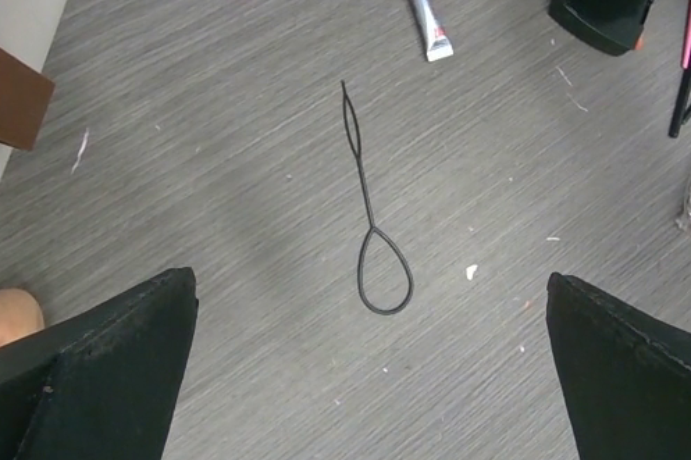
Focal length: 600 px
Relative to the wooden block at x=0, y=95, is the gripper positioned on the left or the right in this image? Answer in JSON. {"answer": "right"}
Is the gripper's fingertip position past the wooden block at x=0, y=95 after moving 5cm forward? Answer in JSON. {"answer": true}
